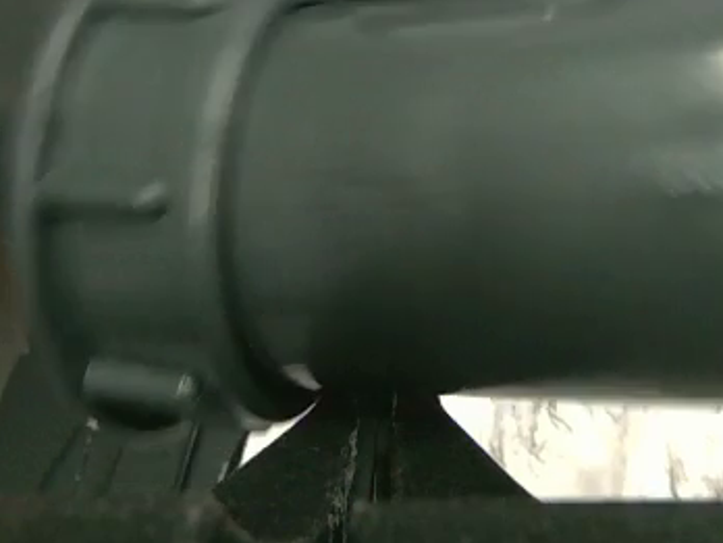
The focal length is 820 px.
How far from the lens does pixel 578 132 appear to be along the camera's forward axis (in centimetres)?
8.5

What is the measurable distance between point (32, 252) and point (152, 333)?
0.058 feet

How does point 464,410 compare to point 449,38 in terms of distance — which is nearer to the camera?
point 449,38

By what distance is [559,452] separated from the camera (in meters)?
0.564

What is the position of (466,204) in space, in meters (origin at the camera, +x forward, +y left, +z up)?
(0.089, -0.012, 0.007)

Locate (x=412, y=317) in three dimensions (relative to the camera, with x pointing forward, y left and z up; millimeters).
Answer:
(96, -6, -5)

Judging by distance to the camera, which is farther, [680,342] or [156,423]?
[156,423]

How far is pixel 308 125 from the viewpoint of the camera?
0.318 feet

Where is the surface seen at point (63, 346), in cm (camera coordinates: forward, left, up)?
(10.6, 3.8, -0.9)

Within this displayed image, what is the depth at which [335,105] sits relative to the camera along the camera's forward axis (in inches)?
3.80

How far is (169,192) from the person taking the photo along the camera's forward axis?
0.098 metres

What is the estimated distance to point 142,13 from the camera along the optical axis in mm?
107

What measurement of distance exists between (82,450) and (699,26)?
1.696 feet

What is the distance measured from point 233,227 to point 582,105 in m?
0.043

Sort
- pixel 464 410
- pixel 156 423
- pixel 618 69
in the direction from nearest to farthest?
1. pixel 618 69
2. pixel 156 423
3. pixel 464 410

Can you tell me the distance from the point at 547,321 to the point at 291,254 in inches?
1.20

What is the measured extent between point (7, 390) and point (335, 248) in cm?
51.0

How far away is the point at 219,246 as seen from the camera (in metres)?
0.098

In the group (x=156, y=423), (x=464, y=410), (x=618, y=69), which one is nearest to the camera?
(x=618, y=69)

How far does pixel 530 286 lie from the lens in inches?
3.51

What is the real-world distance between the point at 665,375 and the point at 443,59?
0.045 metres

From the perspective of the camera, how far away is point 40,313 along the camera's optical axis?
0.104 m
